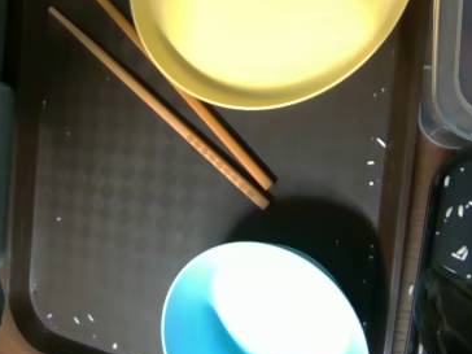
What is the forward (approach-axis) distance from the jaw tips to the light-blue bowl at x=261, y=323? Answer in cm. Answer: About 13.3 cm
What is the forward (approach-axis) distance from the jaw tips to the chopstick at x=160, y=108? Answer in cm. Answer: About 22.0 cm
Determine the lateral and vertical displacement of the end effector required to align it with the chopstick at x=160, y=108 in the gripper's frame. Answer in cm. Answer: 3.3 cm left, 3.1 cm down
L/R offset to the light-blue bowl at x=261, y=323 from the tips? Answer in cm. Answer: 3.7 cm right
